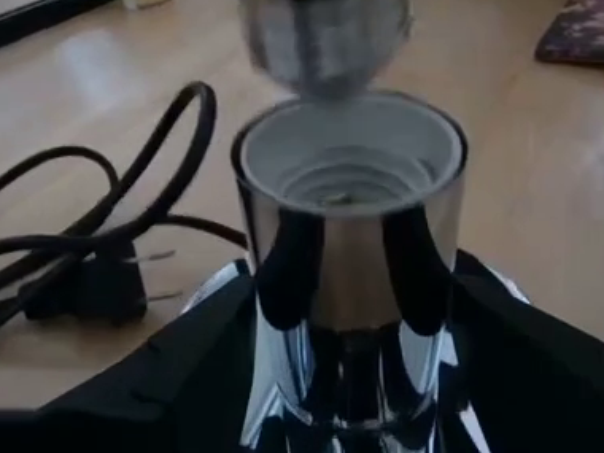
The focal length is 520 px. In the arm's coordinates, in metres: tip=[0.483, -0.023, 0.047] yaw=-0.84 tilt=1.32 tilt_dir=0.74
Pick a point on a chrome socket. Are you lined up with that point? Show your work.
Chrome socket: at (347, 258)
Going straight down, the gripper lands at: (351, 296)
Gap right in the picture: about -0.002 m
Gap up in the picture: about -0.019 m (as if seen from straight overhead; perspective puts the point's pixel above the landing spot)
Picture right, in the arm's axes = (cos(yaw), sin(yaw)) = (cos(-0.84), sin(-0.84)) = (0.667, -0.745)
Picture up, in the arm's axes = (-sin(yaw), cos(yaw)) = (0.745, 0.667)
Move = gap right * picture right + gap up * picture up = -0.002 * (0.667, -0.745) + (-0.019) * (0.745, 0.667) = (-0.015, -0.011) m
Target = tip + move = (0.483, -0.023) + (-0.015, -0.011) = (0.468, -0.034) m
Length of the move = sqrt((-0.015)^2 + (-0.011)^2) = 0.019 m
Lined up (within 0.02 m)? 0.019 < 0.02, so yes
